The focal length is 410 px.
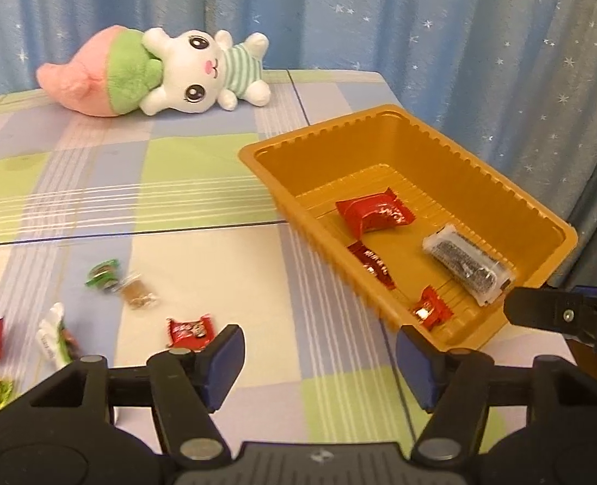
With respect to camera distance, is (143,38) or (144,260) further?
(143,38)

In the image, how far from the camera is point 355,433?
0.26m

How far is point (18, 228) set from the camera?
381 millimetres

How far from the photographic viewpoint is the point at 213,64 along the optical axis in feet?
1.71

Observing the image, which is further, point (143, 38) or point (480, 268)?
point (143, 38)

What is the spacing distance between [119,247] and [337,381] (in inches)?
9.55

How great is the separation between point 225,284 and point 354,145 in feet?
0.71

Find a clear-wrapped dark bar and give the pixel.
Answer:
(468,266)

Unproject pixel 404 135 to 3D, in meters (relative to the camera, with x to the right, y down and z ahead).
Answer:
(0.123, -0.126, 0.452)

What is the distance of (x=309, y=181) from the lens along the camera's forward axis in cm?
43.2

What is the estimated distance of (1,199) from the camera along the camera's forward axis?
41.2 centimetres

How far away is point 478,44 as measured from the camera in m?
0.76

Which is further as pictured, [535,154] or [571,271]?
[571,271]

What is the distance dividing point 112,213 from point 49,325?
16.2 cm

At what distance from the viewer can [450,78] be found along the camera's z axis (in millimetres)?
855

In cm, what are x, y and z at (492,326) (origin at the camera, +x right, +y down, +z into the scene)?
(13.2, 5.8, 25.2)

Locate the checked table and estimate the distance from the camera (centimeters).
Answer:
[125, 195], 42.7 centimeters

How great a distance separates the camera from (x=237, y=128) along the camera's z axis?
0.54 m

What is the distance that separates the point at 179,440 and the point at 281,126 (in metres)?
0.52
